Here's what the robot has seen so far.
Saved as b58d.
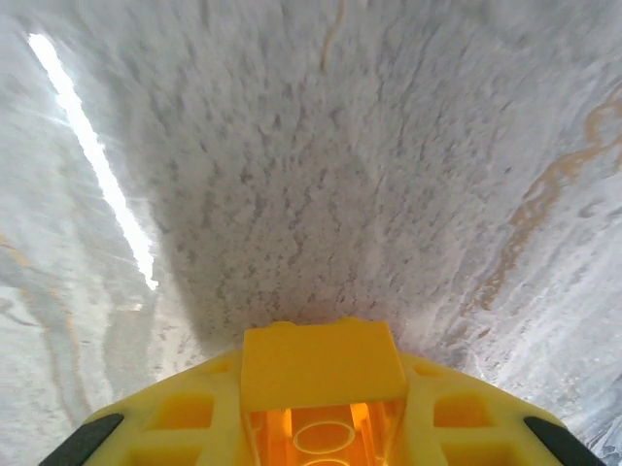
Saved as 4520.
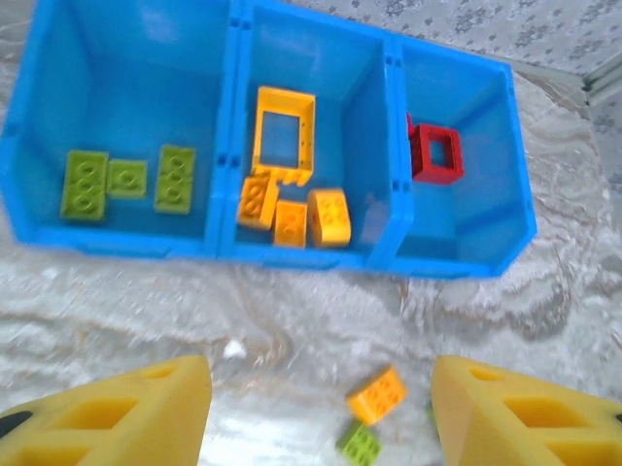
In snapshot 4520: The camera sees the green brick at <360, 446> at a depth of 362 mm.
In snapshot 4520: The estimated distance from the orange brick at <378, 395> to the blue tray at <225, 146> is 278 mm.
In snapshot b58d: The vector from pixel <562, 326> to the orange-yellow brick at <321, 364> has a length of 97 mm.
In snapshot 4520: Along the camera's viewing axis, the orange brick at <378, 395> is 379 mm out.
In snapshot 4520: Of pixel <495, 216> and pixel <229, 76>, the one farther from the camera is pixel <495, 216>.
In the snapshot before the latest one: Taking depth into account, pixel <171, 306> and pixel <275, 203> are 36 mm apart.
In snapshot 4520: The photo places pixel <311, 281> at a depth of 411 mm.
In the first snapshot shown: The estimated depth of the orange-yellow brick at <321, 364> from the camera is 72 mm.
